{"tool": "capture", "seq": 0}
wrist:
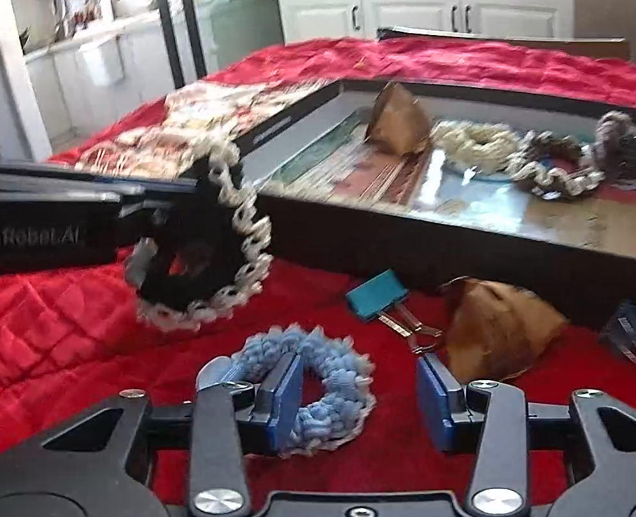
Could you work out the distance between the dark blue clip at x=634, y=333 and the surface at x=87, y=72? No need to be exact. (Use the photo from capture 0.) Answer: 349 cm
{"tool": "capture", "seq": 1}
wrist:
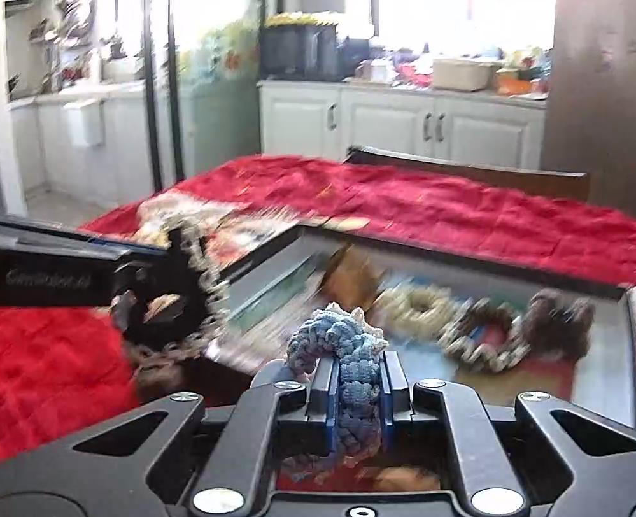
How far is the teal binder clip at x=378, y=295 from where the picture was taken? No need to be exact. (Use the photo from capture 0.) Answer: 22 cm
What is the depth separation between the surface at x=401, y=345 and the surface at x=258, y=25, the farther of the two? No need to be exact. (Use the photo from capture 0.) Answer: 196 cm
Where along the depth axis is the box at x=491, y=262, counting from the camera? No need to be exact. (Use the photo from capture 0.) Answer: 19 cm
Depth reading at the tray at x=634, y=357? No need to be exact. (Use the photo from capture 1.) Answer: 26 cm
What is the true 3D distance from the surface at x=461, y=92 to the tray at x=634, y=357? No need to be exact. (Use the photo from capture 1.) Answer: 170 cm
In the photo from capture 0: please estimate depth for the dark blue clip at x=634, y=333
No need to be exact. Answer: 16 cm
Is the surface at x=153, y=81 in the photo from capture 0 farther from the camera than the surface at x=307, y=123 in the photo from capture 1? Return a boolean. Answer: true
